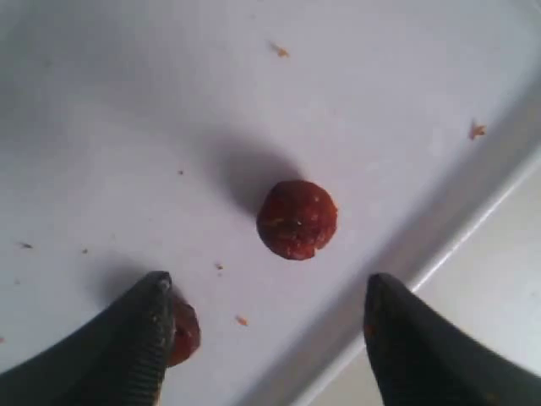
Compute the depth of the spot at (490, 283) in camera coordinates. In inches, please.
6.9 in
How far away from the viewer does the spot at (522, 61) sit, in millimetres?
150 mm
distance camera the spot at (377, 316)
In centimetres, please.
10.8 cm
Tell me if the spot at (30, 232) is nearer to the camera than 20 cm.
yes
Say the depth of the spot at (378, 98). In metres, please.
0.150 m
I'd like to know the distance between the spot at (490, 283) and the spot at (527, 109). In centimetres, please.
7.1 cm
